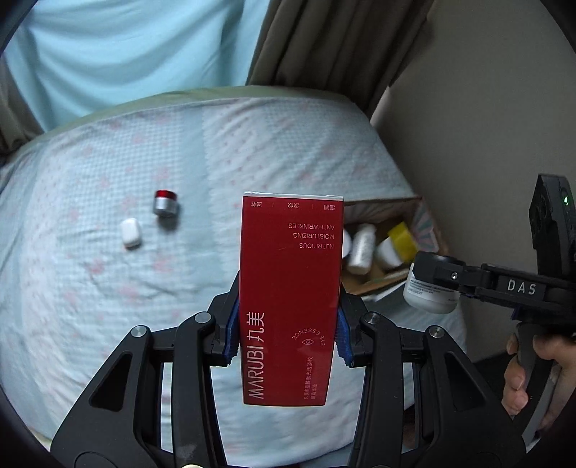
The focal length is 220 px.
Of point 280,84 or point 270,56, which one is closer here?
point 270,56

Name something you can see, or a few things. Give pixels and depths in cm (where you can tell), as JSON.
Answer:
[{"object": "tall red Marubi box", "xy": [292, 299], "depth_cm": 8.2}, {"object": "small red-lidded silver jar", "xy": [166, 203], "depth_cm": 38.6}, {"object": "bed", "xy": [90, 288]}, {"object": "white earbud case", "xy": [130, 233], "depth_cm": 36.5}, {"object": "wall", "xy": [486, 126]}, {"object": "open cardboard box", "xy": [374, 284], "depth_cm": 37.1}]

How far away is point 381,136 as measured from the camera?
2.974ft

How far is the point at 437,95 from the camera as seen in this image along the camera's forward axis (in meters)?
0.566

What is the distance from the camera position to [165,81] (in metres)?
0.695

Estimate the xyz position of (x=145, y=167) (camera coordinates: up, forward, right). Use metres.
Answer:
(0.129, 0.446, -0.344)

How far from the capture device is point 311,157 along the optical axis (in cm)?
57.1

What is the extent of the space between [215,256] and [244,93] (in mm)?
529

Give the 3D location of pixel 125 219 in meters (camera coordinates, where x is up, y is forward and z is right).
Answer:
(0.005, 0.385, -0.348)

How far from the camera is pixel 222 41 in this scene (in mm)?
641

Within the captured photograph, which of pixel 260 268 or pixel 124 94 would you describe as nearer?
pixel 260 268

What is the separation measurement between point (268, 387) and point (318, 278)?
5.7 cm

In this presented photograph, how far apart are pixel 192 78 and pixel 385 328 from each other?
1.040 m

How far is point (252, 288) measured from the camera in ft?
0.270

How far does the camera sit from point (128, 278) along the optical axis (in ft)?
1.117

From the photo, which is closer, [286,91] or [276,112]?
[276,112]

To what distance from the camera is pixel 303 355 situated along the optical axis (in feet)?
0.266

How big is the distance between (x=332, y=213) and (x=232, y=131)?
549 mm
